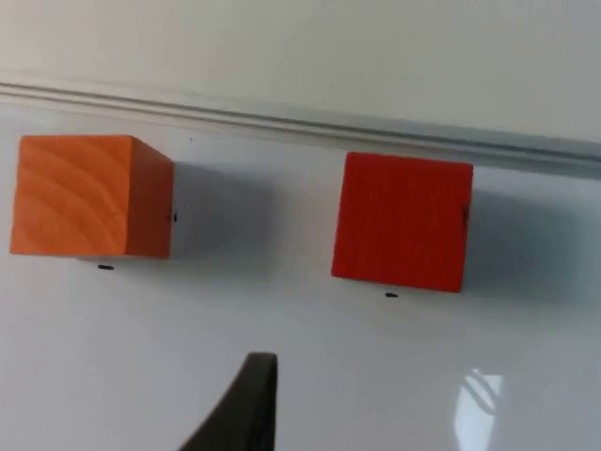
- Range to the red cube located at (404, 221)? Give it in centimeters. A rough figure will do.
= 20
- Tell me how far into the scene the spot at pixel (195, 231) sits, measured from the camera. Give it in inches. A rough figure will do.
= 11
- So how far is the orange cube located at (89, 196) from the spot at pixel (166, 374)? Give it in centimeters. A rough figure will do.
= 9
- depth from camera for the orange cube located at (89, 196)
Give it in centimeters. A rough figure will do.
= 22
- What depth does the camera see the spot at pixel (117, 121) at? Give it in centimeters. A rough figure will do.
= 28
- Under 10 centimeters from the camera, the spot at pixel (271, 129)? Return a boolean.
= False
